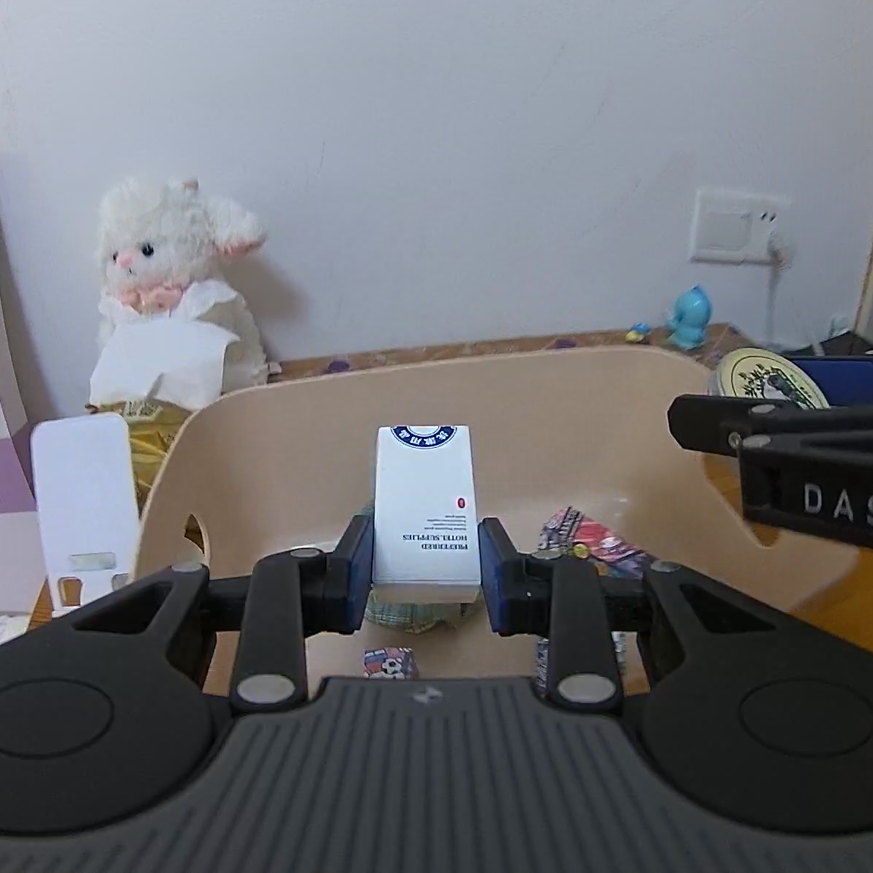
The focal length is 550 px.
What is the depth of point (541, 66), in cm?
46.5
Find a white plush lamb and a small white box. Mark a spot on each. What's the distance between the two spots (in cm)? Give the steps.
White plush lamb: at (167, 288), depth ≈ 40.9 cm
Small white box: at (424, 504), depth ≈ 15.2 cm
Offset in the image plane ≈ 24.5 cm
Depth offset = 40.9 - 15.2 = 25.7 cm
Straight-line distance = √(offset in the image plane² + depth offset²) = √(24.5² + 25.7²) = 35.5 cm
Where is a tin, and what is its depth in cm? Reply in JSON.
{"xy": [767, 380], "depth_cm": 15.6}
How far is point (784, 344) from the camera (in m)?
0.692
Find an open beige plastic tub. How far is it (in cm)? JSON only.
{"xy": [574, 380], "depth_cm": 32.9}
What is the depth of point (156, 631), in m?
0.068
